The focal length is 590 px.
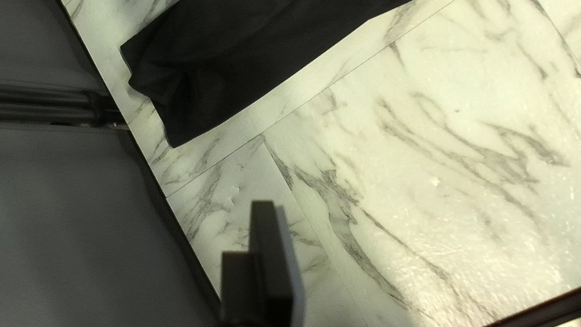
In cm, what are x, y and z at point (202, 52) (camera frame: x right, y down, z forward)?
(-10.6, -13.2, 71.2)

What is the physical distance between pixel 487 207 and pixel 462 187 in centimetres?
3.2

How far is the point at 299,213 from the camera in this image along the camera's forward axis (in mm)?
704

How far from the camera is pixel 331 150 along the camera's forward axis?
0.69 meters

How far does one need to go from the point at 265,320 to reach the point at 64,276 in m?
0.52

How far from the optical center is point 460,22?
646 millimetres

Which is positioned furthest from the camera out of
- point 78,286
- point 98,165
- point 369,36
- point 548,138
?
point 98,165

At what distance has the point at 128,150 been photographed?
79.1cm

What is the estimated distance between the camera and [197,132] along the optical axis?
2.408 feet

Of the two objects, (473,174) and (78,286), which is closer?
(78,286)

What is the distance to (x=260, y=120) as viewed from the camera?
0.72m

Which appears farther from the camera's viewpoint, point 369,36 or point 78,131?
point 78,131

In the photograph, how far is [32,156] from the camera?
2.066ft

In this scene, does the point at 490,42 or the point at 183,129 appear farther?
the point at 183,129

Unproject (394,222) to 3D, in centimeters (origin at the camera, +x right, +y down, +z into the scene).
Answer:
(11.2, 6.6, 66.8)

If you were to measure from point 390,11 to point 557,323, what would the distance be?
35.8 centimetres

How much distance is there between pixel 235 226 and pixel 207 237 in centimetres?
4.3

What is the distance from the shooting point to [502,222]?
0.63 m

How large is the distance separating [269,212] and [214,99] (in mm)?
601

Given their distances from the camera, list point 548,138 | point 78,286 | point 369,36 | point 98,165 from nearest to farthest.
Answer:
point 78,286
point 548,138
point 369,36
point 98,165

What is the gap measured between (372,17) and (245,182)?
0.763 feet

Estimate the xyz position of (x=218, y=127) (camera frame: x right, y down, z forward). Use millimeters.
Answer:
(-91, -44, 738)

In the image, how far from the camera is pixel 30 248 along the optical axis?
55.2 cm
